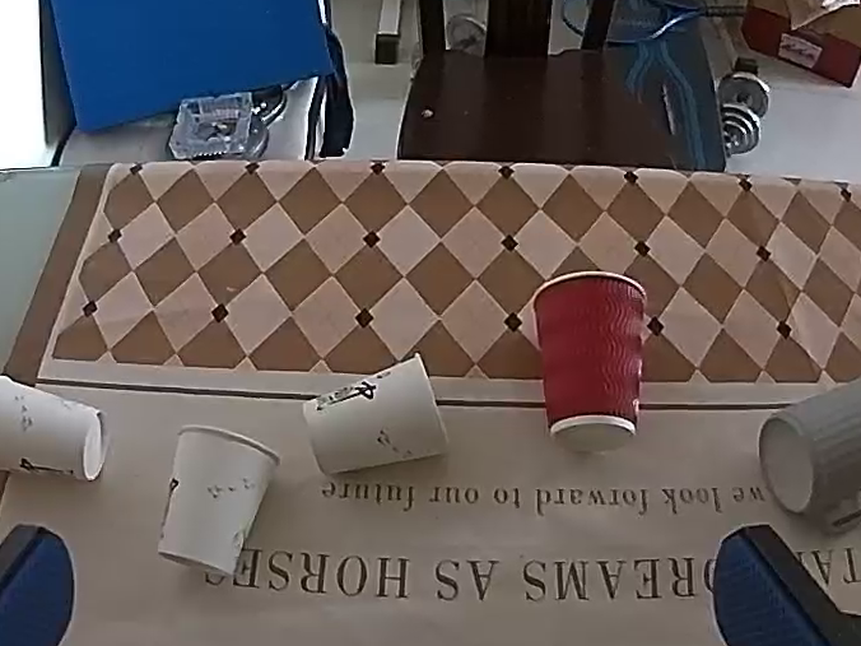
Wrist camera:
Would the gripper, opening to 18 cm, be too small for the red ribbed paper cup at pixel (590, 357)? Write 1 for yes and 0 for no.
Answer:
0
Is the white paper cup at pixel (377, 414) under 4.5 cm wide? Write 1 for yes and 0 for no.
Answer:
0
right or left: where does the white paper cup at pixel (377, 414) have to go to get to the red ribbed paper cup at pixel (590, 357)?
Answer:
Right.
In the photo, is the red ribbed paper cup at pixel (590, 357) right or left of the grey ribbed mug?
Answer:
Left.
